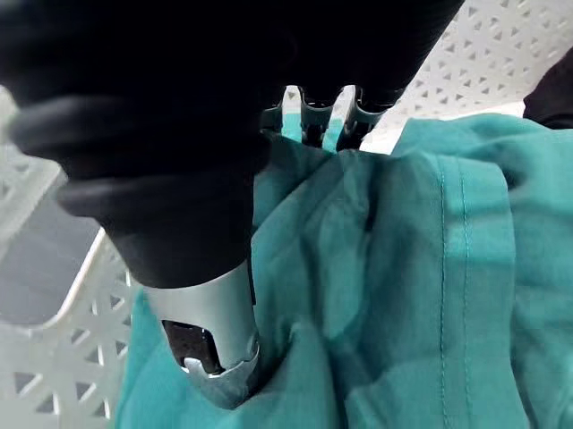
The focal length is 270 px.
1. Please determine how far apart the surface at (409, 265) and the surface at (530, 374) are.
About 2.1 in.
2. Determine the distance from the surface at (300, 335) to the surface at (406, 311).
About 1.4 in.
3. Range to the surface at (359, 399)?
About 3.4 in.
4. distance camera the surface at (530, 374)
About 3.5 in.
